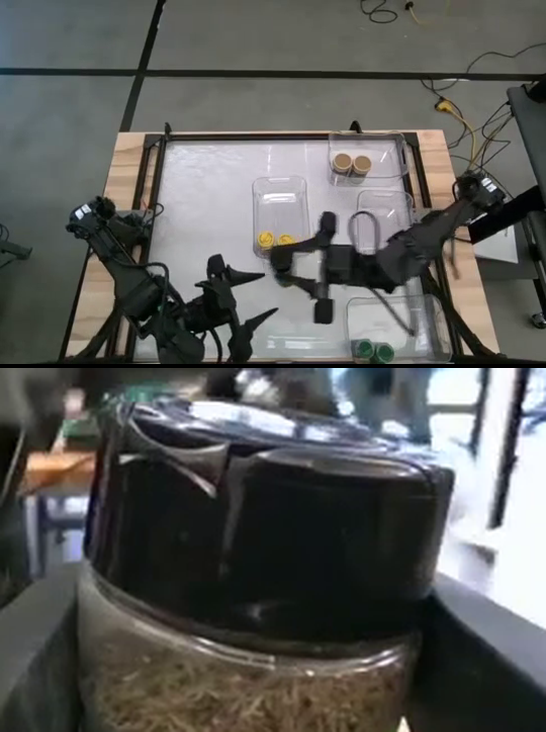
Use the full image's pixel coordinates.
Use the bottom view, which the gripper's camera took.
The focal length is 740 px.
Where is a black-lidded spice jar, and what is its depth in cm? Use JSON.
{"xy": [255, 638], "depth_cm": 7.9}
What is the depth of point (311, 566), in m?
0.078
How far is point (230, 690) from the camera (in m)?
0.079
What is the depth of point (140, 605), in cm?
8.2
